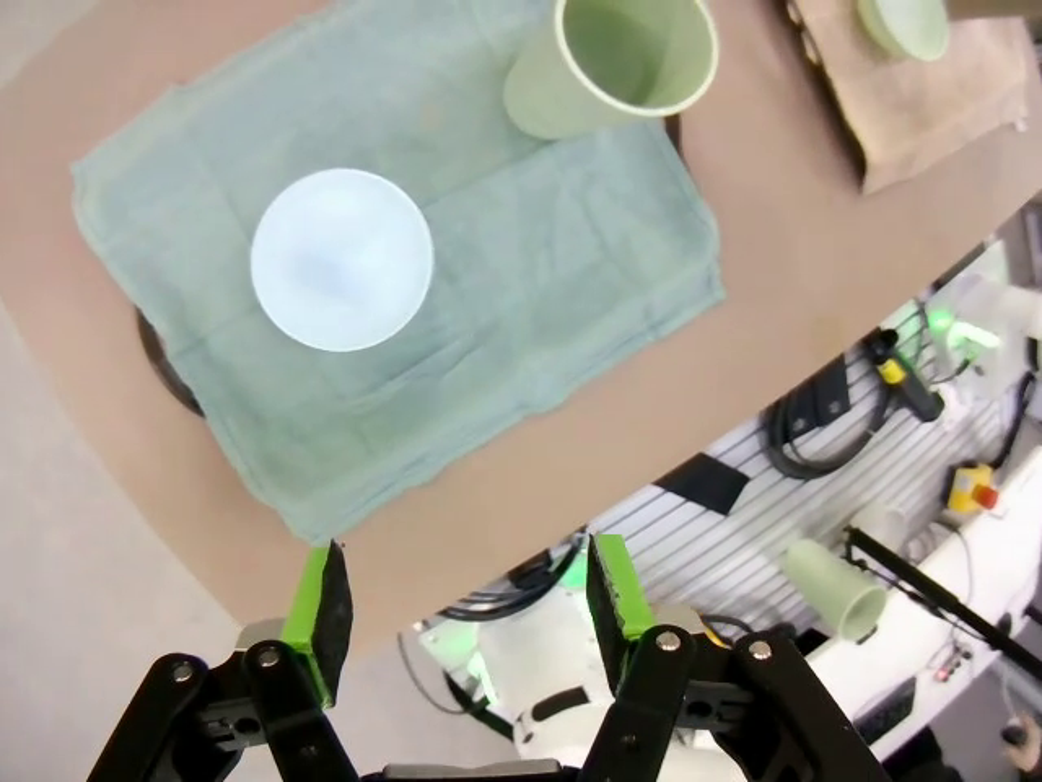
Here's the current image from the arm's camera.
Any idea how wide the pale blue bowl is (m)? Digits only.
0.117
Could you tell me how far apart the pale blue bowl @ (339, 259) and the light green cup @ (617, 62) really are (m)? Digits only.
0.219
